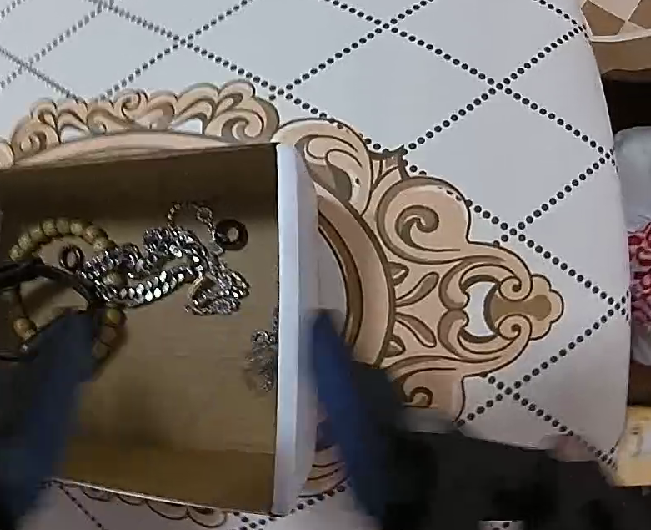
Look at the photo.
Q: I'd like the distance from the camera to the surface at (107, 456). I need it in meters. Format: JSON
A: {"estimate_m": 0.195}
Q: Checking: how far is the surface at (82, 59) from my camera right now, in meters? Format: JSON
A: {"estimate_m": 0.249}
Q: What's the distance from my viewpoint to the surface at (177, 91), in meters? Format: JSON
A: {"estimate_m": 0.240}
